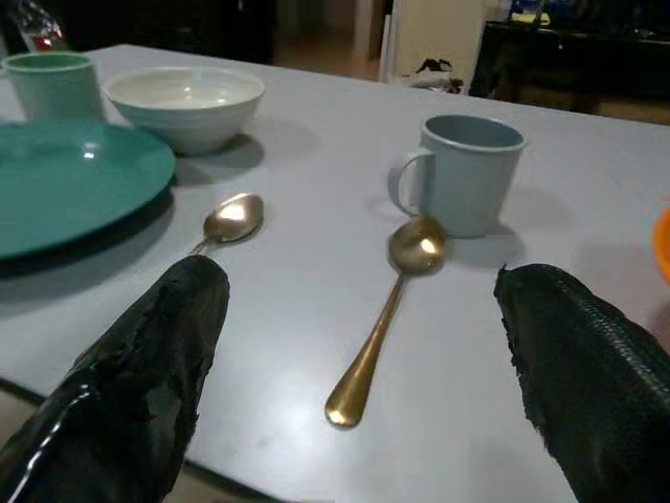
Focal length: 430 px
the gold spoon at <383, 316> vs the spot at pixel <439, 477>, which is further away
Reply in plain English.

Probably the gold spoon at <383, 316>.

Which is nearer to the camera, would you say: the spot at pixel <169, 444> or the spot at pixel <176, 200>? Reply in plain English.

The nearer one is the spot at pixel <169, 444>.

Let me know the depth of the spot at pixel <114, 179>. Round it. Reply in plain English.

About 14 inches.

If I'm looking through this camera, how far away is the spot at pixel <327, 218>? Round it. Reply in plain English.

That's 14 inches.

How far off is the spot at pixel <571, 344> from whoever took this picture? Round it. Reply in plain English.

It's roughly 3 inches from the lens.

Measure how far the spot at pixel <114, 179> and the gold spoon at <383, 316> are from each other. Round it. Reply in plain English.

Best guess: 10 inches.

